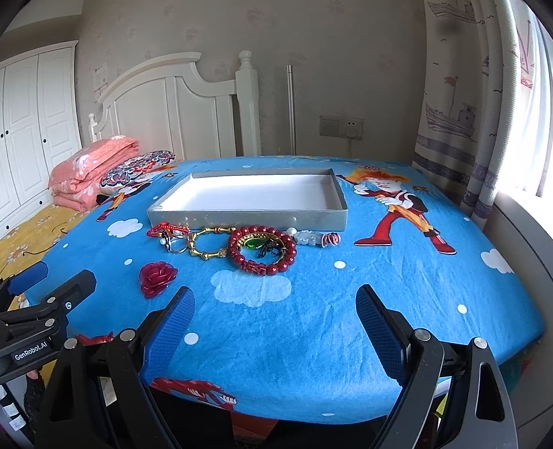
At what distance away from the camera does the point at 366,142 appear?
822 mm

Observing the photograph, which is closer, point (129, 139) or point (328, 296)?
point (328, 296)

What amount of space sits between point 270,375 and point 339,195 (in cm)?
27.0

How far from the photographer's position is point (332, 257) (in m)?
0.247

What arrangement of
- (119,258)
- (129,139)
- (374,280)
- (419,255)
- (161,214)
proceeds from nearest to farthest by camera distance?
(374,280), (419,255), (119,258), (161,214), (129,139)

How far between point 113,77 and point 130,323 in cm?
181.5

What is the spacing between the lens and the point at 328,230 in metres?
0.290

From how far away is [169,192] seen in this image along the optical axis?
0.367m

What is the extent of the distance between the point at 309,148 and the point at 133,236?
79.4 centimetres

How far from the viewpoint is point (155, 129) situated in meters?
1.077

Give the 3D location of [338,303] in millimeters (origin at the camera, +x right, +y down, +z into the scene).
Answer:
(57, 72, 191)

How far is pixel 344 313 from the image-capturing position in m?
0.181

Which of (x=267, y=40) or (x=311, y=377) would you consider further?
(x=267, y=40)

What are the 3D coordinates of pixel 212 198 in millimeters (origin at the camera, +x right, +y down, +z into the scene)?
(-115, -48, 393)

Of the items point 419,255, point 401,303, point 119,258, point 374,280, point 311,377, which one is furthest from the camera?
point 119,258

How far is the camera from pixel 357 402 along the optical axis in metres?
0.113

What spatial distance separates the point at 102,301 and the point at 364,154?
0.946 metres

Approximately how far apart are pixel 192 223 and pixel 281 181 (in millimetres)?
196

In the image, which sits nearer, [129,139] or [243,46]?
[243,46]

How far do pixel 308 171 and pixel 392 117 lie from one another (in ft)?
1.960

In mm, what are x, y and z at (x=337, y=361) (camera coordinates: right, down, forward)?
(46, 103, 142)

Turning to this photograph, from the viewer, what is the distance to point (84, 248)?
0.925ft

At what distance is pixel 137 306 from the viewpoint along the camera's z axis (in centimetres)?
19.1
